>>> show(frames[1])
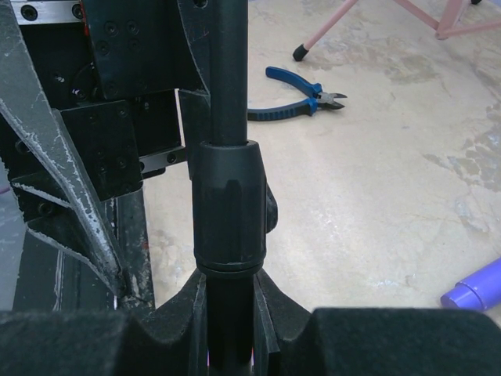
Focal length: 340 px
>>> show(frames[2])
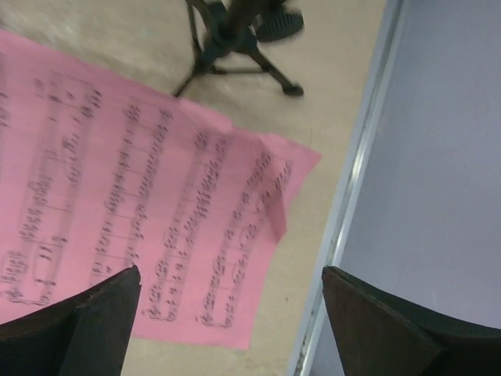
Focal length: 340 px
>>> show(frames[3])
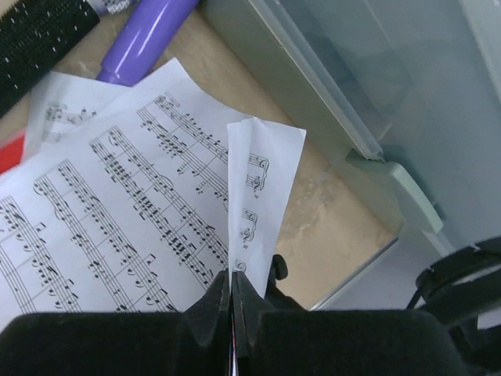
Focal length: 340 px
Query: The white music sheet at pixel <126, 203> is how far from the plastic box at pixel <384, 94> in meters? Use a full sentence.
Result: Taking depth into account, the plastic box at pixel <384, 94> and the white music sheet at pixel <126, 203> are 0.176 m apart.
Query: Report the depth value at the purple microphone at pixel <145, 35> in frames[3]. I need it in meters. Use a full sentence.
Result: Relative to the camera, the purple microphone at pixel <145, 35> in frames[3] sits at a depth of 0.231 m.
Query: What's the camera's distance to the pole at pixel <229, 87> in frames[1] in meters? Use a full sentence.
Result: In camera coordinates, the pole at pixel <229, 87> in frames[1] has a depth of 0.098 m.
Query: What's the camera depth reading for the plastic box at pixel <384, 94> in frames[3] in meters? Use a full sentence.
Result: Along the camera's viewing axis, the plastic box at pixel <384, 94> in frames[3] is 0.203 m out.
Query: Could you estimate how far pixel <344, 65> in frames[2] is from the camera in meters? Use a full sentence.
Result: The camera is separated from pixel <344, 65> in frames[2] by 0.350 m.
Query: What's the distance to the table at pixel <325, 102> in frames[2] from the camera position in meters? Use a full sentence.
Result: The camera is separated from the table at pixel <325, 102> in frames[2] by 0.343 m.
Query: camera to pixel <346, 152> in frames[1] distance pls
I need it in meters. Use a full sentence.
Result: The range from the camera to pixel <346, 152> in frames[1] is 0.458 m.
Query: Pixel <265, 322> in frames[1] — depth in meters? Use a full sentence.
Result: As far as I can tell, pixel <265, 322> in frames[1] is 0.080 m from the camera.
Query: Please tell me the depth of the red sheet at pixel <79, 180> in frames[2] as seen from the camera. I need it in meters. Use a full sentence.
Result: The photo places the red sheet at pixel <79, 180> in frames[2] at a depth of 0.257 m.
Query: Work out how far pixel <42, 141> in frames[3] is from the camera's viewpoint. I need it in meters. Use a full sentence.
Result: The z-distance from the camera to pixel <42, 141> in frames[3] is 0.229 m.
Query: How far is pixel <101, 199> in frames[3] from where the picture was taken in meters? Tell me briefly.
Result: The depth at pixel <101, 199> in frames[3] is 0.227 m.
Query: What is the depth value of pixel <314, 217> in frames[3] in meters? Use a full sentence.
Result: The z-distance from the camera to pixel <314, 217> in frames[3] is 0.402 m.
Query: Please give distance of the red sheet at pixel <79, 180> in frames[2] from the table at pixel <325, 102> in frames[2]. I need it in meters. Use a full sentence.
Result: Taking depth into account, the red sheet at pixel <79, 180> in frames[2] and the table at pixel <325, 102> in frames[2] are 0.238 m apart.
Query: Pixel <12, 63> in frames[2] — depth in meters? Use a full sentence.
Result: Along the camera's viewing axis, pixel <12, 63> in frames[2] is 0.214 m out.
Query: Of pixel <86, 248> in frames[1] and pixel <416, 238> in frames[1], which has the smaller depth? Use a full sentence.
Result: Measured from the camera, the closer of pixel <86, 248> in frames[1] and pixel <416, 238> in frames[1] is pixel <86, 248> in frames[1].
